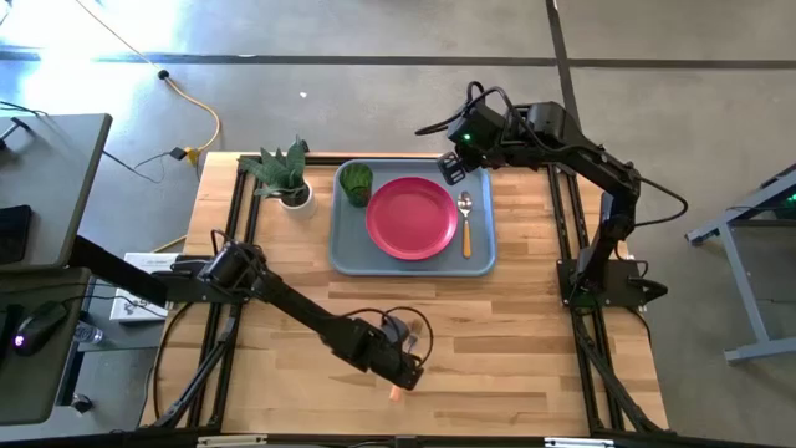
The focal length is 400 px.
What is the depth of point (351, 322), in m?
0.723
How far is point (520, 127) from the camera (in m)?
0.724
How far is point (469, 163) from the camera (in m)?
0.729
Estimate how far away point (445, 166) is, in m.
0.702
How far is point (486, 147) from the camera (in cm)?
60.6
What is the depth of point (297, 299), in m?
0.683
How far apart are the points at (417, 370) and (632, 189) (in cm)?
52.5
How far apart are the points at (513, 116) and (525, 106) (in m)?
0.025
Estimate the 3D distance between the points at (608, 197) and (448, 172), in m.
0.290
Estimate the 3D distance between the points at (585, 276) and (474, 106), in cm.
54.5
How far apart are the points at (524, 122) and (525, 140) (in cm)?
17.1
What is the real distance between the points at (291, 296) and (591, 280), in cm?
66.4
